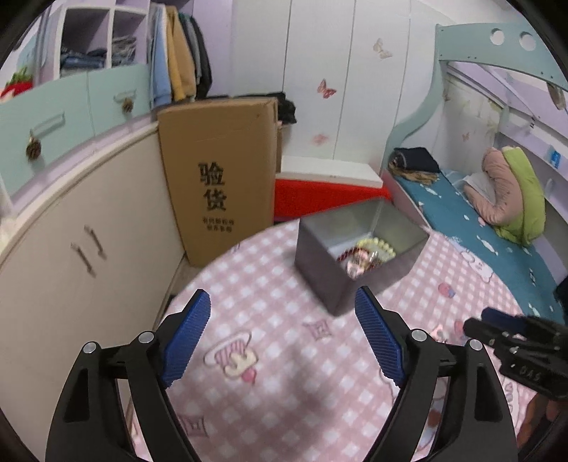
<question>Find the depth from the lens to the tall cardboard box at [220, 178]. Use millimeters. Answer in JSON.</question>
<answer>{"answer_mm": 824}</answer>
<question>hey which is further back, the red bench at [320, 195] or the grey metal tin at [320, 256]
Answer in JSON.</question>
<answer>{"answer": "red bench"}</answer>
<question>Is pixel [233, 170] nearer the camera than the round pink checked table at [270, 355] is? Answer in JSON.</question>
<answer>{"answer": false}</answer>
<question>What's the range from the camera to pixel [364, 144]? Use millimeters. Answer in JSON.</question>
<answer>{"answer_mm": 1377}</answer>
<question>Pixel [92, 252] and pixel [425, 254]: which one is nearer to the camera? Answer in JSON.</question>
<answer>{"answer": "pixel [425, 254]"}</answer>
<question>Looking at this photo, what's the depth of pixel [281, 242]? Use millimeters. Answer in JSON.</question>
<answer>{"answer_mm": 308}</answer>
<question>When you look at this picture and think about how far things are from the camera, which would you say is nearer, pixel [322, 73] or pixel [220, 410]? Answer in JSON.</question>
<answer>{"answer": "pixel [220, 410]"}</answer>
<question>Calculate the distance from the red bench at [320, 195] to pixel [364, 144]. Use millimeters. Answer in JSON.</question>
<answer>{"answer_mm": 566}</answer>
